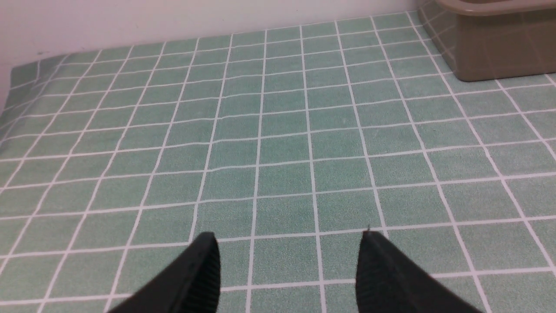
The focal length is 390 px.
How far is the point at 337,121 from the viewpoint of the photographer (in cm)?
37.9

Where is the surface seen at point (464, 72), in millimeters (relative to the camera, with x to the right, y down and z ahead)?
(182, -88, 390)

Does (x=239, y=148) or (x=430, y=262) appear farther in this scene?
(x=239, y=148)

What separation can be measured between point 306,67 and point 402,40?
124 mm

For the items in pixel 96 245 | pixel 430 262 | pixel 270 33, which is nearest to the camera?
pixel 430 262

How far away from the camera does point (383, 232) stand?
27.9 cm

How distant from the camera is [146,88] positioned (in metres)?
0.473

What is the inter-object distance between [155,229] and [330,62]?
278 mm

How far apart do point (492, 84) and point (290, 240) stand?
26.7cm

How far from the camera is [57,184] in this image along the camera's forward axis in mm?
361

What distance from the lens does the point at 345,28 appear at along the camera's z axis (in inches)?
20.63

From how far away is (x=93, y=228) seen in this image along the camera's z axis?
1.038ft

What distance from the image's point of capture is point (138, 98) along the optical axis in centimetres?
45.8

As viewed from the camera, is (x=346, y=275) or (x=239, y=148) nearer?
(x=346, y=275)

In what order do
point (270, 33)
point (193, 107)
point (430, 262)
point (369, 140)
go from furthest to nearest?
point (270, 33)
point (193, 107)
point (369, 140)
point (430, 262)

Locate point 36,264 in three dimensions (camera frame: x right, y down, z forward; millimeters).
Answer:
(-183, 78, 296)

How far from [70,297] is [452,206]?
0.913 feet

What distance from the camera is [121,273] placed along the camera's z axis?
0.923ft

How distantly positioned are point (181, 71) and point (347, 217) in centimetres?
30.5

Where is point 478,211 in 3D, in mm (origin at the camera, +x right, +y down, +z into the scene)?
(143, 36, 282)

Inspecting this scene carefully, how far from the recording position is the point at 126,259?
29.0 cm

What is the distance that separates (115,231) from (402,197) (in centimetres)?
22.6

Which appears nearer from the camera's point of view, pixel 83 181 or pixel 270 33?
pixel 83 181
